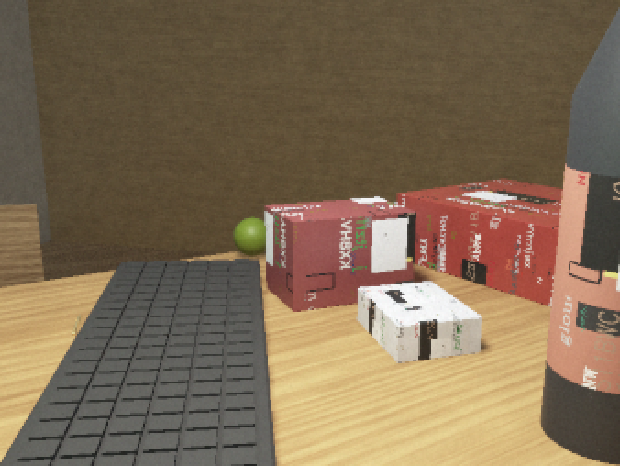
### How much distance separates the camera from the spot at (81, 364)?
around 17.6 inches

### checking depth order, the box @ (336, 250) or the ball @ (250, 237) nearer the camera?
the box

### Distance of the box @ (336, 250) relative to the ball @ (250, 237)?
around 6.6 inches

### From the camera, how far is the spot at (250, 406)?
around 15.3 inches

